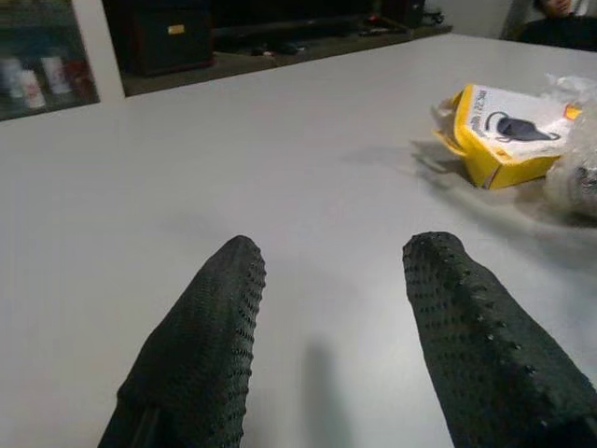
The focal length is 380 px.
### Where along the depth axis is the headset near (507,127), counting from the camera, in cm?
around 38 centimeters

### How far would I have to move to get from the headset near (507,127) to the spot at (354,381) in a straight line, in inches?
around 12 inches

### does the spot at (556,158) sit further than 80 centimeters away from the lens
nope

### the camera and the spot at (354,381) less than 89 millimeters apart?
nope

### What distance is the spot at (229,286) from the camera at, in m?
around 0.07 meters

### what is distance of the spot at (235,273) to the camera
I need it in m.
around 0.08 meters

